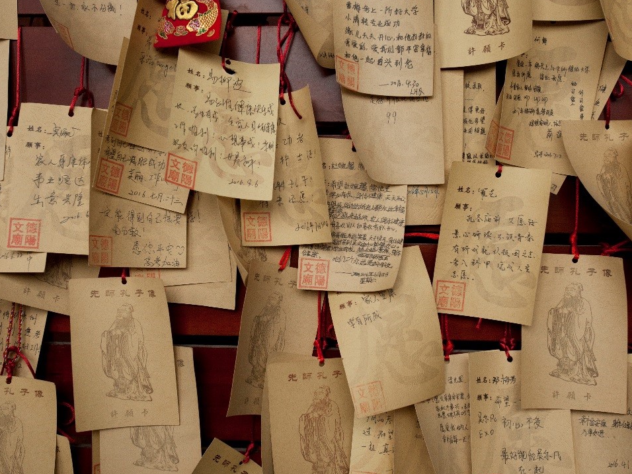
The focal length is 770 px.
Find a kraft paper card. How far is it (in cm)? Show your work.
Position in the image: (392, 340)
Edges: (383, 410), (406, 246)
Apparent span = sqrt((406 - 383)^2 + (410 - 246)^2) = 166 px
Physical span ≈ 13.2 cm
Distance from the camera = focal length * physical span / apparent span = 770 * 13.2 / 166 = 61.2 cm
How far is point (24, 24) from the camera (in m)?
0.640
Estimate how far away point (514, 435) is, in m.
0.622
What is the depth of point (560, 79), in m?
0.610
